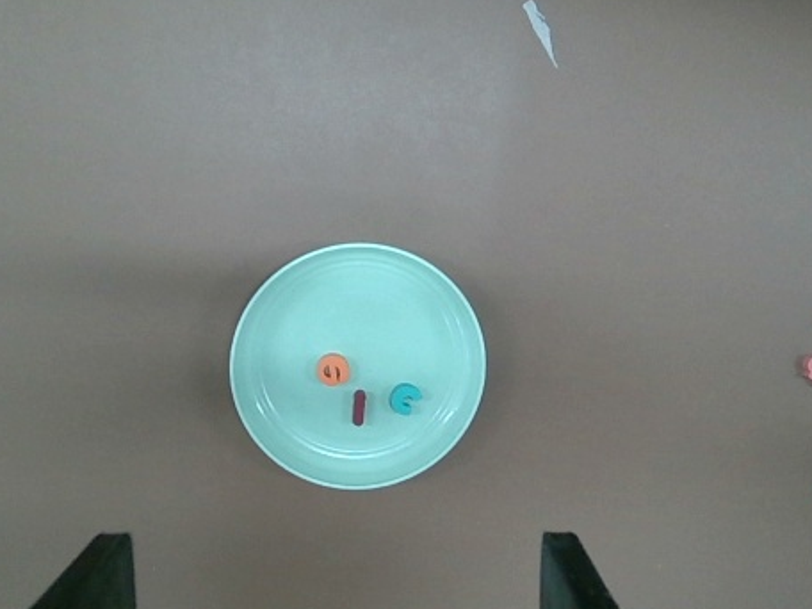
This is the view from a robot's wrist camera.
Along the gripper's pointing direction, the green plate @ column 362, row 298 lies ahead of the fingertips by 39cm.
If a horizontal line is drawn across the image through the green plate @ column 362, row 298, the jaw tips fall below it.
